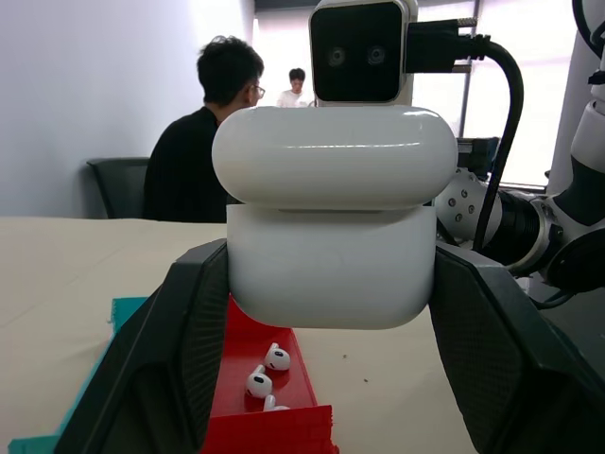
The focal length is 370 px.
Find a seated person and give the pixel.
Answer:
(203, 141)

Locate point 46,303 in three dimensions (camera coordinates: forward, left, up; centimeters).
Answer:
(44.8, 31.0, -9.0)

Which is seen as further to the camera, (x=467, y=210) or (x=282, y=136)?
(x=467, y=210)

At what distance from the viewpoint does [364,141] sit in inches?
3.00

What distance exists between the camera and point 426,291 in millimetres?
88

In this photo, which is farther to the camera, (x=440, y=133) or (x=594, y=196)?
(x=594, y=196)

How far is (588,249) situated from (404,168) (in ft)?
0.894

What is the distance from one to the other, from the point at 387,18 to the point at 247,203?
0.116 metres

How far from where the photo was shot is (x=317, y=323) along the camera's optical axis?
0.299ft

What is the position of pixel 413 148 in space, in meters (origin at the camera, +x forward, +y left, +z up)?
(0.076, -0.023, 0.016)

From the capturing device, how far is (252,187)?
8.1 centimetres

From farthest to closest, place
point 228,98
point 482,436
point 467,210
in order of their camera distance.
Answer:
1. point 228,98
2. point 467,210
3. point 482,436

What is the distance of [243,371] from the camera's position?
1.015 feet

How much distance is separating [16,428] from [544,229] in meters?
0.408

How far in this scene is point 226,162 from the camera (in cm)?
8.1

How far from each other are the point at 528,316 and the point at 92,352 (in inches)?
15.40

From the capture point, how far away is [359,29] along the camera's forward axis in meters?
0.159

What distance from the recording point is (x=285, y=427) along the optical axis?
190mm
